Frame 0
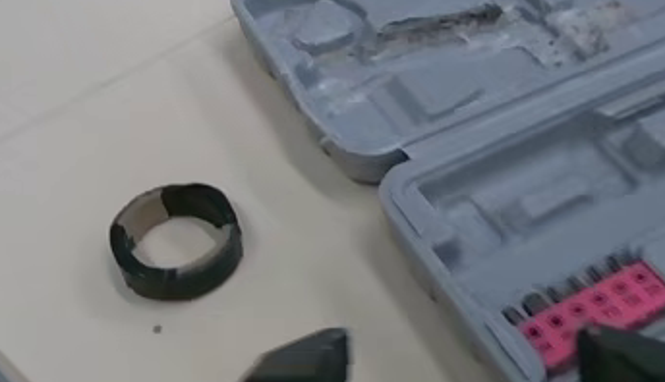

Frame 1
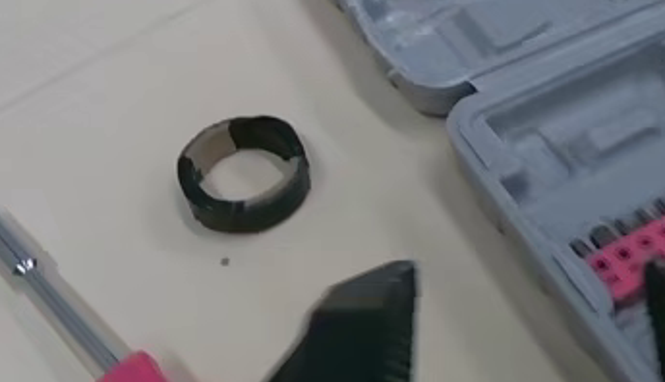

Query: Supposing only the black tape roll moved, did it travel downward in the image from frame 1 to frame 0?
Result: Yes
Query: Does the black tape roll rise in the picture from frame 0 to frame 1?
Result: Yes
